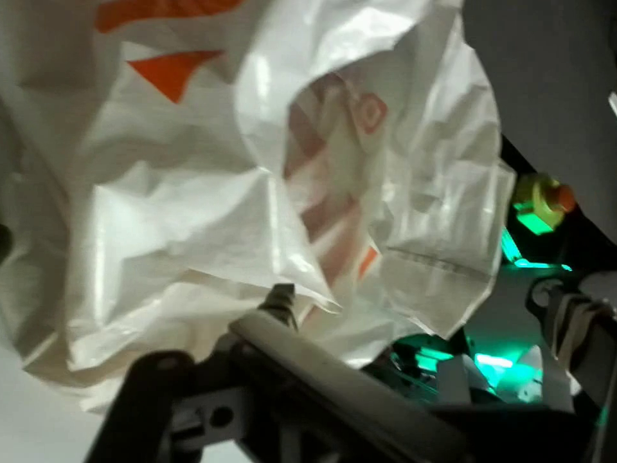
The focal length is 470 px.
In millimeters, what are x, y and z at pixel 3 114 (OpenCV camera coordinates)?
(-190, -73, 307)

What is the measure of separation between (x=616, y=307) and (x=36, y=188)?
513 millimetres

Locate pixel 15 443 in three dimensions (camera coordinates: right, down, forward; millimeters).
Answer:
(-184, 133, 307)

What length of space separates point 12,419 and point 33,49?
225mm

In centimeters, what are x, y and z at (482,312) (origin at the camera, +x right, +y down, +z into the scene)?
(22.0, 10.3, 58.3)

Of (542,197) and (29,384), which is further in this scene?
(542,197)

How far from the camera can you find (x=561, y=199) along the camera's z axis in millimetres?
632

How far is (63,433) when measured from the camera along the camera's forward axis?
31.8 centimetres

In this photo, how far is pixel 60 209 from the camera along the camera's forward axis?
31.1 centimetres

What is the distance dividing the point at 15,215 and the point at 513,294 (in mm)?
505

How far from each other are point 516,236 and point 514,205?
0.05 meters

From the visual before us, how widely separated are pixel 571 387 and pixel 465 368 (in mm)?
103

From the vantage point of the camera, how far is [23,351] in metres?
0.31

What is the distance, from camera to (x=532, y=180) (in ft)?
2.12

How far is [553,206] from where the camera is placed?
637mm

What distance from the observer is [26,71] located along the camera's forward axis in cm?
27.2

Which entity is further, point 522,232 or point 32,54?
point 522,232

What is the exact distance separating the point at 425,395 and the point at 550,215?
0.31 metres

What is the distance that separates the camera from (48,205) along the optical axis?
0.31 m

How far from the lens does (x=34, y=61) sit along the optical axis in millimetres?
273
